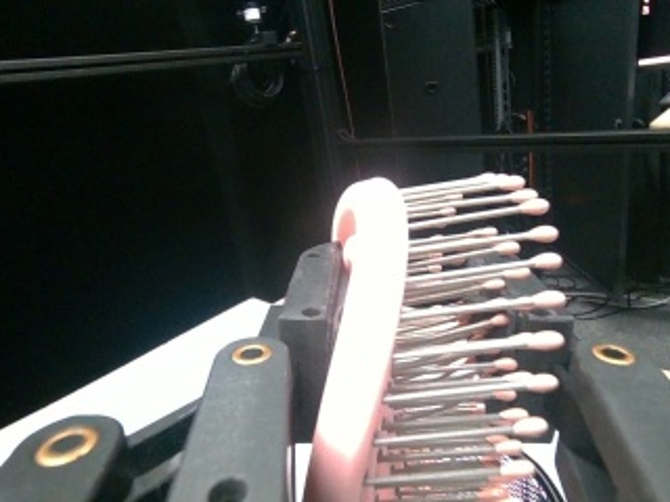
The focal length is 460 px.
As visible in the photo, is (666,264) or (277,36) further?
(666,264)

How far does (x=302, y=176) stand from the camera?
148.5 centimetres

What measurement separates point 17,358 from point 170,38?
0.82 meters

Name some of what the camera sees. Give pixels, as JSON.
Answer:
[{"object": "pink hairbrush", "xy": [367, 346]}]

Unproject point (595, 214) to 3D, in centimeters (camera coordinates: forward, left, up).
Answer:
(155.6, -92.9, 13.0)

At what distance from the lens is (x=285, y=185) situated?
1.45 m

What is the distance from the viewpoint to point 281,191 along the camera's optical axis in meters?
1.45

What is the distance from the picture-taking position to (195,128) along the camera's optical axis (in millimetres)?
1242

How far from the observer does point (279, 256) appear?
1.48 metres

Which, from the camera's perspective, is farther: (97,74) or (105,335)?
(105,335)

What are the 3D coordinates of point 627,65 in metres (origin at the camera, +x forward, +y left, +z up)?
(1.218, -0.821, 0.522)

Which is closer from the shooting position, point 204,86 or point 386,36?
point 204,86

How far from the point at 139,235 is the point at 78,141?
0.26 metres

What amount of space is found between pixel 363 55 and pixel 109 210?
780 millimetres

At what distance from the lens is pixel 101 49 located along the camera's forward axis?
1056 millimetres

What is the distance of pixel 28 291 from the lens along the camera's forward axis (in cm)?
103.9

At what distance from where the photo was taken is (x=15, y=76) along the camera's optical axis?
34.94 inches

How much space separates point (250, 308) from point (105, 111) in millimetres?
763
